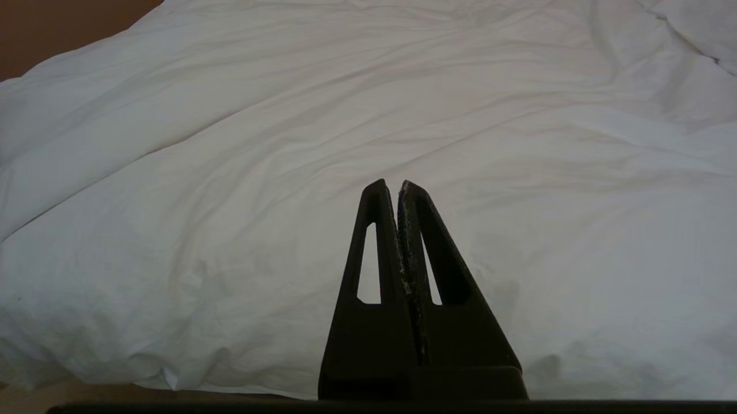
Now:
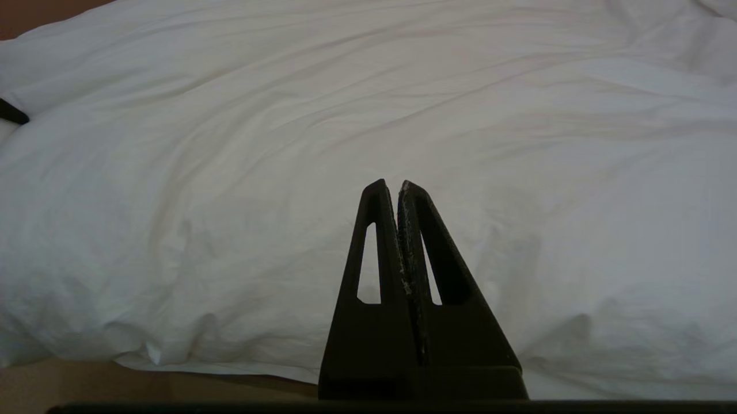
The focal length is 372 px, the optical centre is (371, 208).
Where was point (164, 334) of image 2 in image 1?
[182, 364]
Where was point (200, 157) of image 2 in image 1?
[214, 201]
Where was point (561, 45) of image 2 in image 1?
[547, 83]
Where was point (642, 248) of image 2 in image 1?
[608, 293]
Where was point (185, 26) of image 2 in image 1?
[195, 64]
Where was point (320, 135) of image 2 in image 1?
[323, 181]
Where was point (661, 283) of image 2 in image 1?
[623, 326]
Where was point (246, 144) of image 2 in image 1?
[255, 188]
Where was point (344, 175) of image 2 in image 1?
[345, 222]
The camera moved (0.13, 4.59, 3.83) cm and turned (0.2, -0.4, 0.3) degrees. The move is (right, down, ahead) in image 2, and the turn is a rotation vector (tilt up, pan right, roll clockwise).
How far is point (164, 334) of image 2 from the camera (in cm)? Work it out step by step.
Same point in image 1: (182, 364)
Lens distortion: small
Corrected for the turn = (182, 364) rotated by (-0.2, 0.4, -0.3) degrees = (186, 366)
Disparity in y = 366 - 334 = 32 px
Pixels from centre = 366 - 208 = 158 px
Depth = (focal length · move down - pixels from centre · move ahead) / disparity = (372 · 4.59 - 158 · 3.83) / 32 = (1707.48 - 605.14) / 32 = 1102.34 / 32 = 34.4 cm
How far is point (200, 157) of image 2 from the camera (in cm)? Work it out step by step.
Same point in image 1: (214, 201)
Lens distortion: small
Corrected for the turn = (214, 201) rotated by (-0.2, 0.4, -0.3) degrees = (217, 203)
Disparity in y = 203 - 157 = 46 px
Pixels from centre = 203 - 208 = -5 px
Depth = (focal length · move down - pixels from centre · move ahead) / disparity = (372 · 4.59 - (-5) · 3.83) / 46 = (1707.48 - (-19.15)) / 46 = 1726.63 / 46 = 37.5 cm
